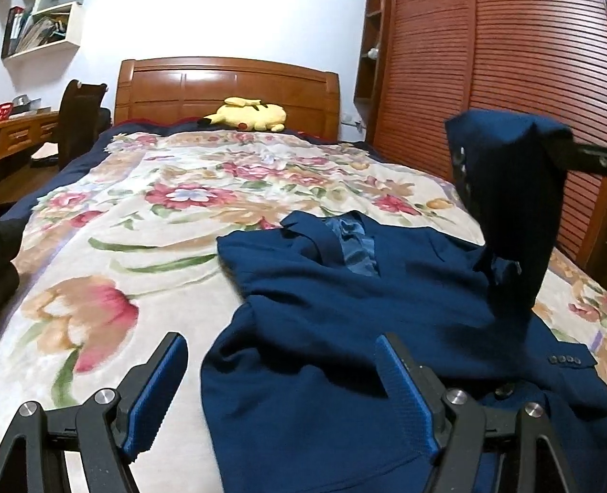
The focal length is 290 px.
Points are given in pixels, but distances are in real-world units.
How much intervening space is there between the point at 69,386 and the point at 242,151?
3.728ft

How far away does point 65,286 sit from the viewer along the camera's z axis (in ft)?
0.872

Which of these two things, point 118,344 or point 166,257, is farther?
point 166,257

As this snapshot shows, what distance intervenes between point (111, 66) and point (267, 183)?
148.2cm

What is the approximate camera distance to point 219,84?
150.5cm

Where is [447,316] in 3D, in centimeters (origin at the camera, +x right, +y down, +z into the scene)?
(16.6, 7.8, 30.5)

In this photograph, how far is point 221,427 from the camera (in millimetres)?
166

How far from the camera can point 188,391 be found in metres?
0.197

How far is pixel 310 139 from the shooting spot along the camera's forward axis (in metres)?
1.607

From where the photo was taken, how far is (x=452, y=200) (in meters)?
0.790

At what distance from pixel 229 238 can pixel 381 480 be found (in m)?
0.337

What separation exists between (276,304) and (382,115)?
158.6cm

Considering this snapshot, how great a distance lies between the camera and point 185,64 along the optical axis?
4.613 feet

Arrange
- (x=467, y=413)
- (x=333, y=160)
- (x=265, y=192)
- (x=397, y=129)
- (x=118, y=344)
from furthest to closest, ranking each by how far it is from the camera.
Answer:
1. (x=397, y=129)
2. (x=333, y=160)
3. (x=265, y=192)
4. (x=118, y=344)
5. (x=467, y=413)

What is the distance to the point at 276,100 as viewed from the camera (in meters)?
1.646

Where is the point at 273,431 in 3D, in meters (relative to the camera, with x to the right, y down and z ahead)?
(-0.018, 0.125, 0.173)

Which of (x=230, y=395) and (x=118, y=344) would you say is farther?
(x=118, y=344)

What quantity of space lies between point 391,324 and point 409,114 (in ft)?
4.483

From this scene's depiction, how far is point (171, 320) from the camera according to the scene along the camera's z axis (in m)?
0.265

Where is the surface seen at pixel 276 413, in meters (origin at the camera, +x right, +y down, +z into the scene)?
(-0.018, 0.118, 0.186)

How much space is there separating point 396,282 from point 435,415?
11.97 inches

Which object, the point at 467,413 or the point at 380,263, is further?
the point at 380,263

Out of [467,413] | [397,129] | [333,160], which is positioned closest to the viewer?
[467,413]
